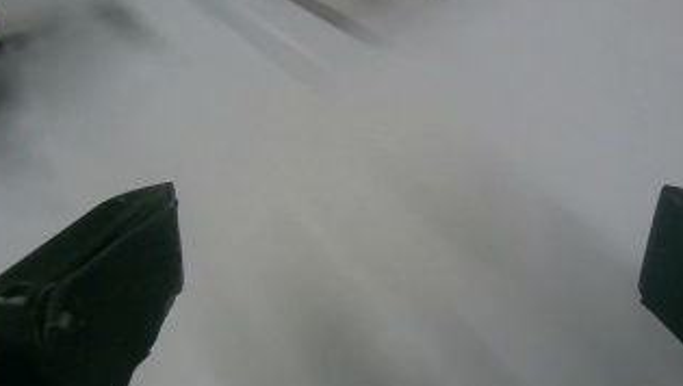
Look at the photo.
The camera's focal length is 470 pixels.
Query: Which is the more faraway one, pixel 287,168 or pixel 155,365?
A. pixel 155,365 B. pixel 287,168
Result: B
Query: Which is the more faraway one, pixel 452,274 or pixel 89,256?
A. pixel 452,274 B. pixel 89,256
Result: A
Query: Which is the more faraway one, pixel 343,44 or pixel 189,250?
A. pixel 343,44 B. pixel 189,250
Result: A
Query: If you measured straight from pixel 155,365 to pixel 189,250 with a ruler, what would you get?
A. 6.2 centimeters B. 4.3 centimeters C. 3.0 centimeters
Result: B
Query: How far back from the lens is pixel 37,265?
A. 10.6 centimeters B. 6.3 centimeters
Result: B
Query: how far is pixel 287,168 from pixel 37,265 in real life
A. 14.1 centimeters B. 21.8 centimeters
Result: A
